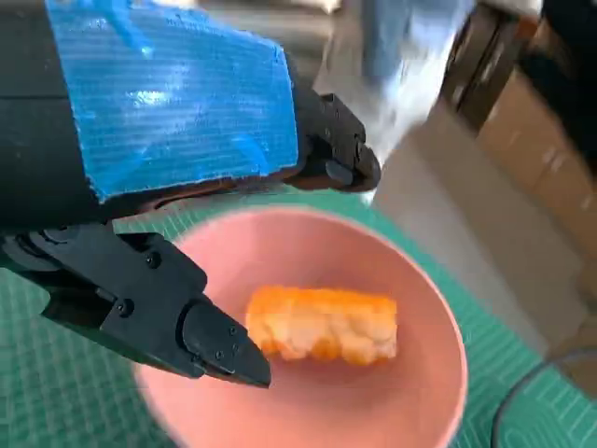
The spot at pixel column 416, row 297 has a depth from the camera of 10.9 inches.
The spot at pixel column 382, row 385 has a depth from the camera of 9.9 inches.
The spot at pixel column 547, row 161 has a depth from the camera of 81.0 inches.
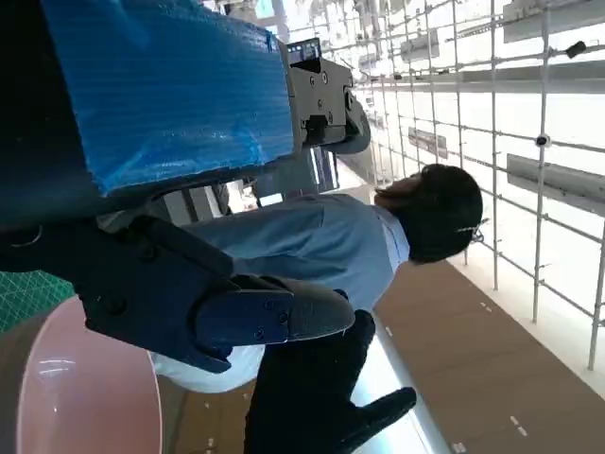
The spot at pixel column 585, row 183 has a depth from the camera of 98.0 inches.
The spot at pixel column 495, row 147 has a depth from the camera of 126.1 inches.
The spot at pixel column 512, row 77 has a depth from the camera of 112.4 inches.
